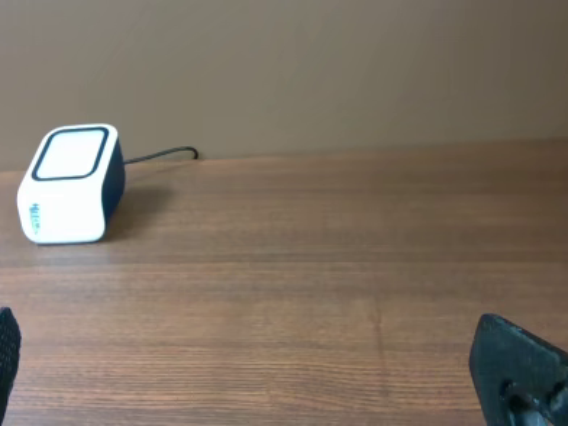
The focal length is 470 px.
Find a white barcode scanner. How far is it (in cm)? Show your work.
Pixel: (70, 191)
Edge pixels: (21, 184), (123, 184)
Span in pixels = 123 - 21 = 102 px
Real span ≈ 10.6 cm
Depth = focal length · real span / span in pixels = 470 · 10.6 / 102 = 48.8 cm
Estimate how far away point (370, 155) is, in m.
0.607
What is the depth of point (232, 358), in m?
0.327
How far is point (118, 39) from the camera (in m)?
0.584
